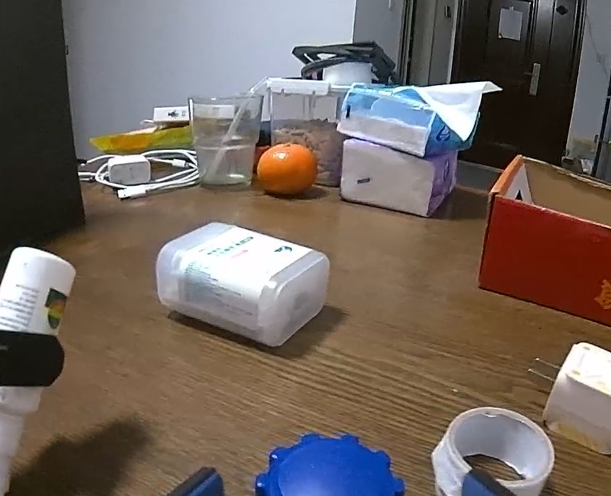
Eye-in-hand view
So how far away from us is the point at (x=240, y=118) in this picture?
54.0 cm
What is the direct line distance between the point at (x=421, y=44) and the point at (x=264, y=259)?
405.9 cm
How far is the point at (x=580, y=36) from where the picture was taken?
373.2 cm
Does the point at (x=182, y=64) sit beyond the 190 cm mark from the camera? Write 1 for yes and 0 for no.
1
